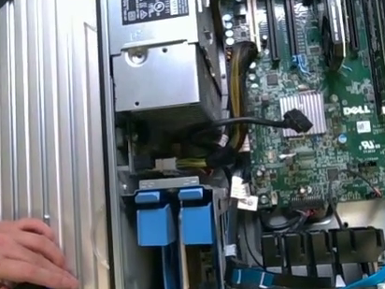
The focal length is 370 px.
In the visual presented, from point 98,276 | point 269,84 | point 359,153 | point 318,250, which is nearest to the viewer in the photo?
point 318,250

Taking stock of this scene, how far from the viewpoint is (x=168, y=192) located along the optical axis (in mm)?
275

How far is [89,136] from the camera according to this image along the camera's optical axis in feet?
1.521

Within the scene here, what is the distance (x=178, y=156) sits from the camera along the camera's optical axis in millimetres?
403

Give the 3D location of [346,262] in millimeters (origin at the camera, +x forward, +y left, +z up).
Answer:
(298, -128, -98)

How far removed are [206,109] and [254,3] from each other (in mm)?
174

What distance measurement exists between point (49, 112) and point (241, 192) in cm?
28.2

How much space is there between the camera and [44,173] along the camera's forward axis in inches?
18.55

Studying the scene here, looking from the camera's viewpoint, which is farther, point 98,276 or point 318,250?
point 98,276

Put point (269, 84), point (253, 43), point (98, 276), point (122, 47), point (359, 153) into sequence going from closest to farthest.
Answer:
1. point (122, 47)
2. point (253, 43)
3. point (359, 153)
4. point (269, 84)
5. point (98, 276)

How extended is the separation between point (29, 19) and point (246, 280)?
45.4cm

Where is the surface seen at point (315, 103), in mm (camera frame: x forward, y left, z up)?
(384, -129, 43)

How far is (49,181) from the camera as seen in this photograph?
46.6cm

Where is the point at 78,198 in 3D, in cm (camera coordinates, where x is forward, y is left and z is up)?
(45.7, 14.1, -6.6)

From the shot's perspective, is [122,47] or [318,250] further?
[318,250]

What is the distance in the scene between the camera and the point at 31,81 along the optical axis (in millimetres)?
486

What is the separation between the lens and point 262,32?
16.08 inches

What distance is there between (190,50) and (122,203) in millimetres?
122

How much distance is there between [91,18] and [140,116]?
0.830 feet

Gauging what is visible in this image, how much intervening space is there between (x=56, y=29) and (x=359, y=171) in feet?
1.344

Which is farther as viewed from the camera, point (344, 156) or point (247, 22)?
point (247, 22)

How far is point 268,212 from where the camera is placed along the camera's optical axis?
1.285ft

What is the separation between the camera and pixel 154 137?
326mm
